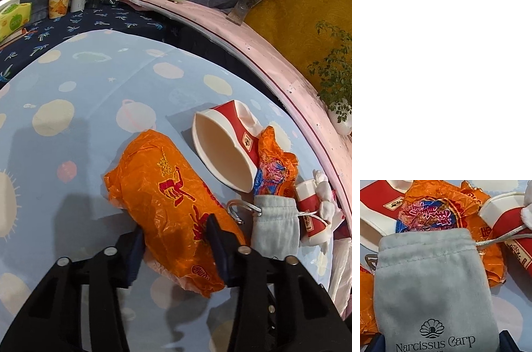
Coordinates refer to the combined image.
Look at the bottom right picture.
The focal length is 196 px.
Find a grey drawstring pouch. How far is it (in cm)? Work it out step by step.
Pixel: (434, 296)
Edges: (374, 309), (491, 293)
Size in the image = √((491 - 374)² + (309 - 293)²) = 118 px
True size ≈ 7.2 cm
Depth = focal length × true size / size in the image = 196 × 7.2 / 118 = 12.0 cm
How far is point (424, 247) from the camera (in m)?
0.129
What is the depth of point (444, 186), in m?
0.171
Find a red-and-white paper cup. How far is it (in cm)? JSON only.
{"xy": [368, 214], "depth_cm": 15.6}
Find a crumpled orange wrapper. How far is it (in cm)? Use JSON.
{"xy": [437, 207], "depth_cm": 15.4}
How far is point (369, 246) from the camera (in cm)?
18.2
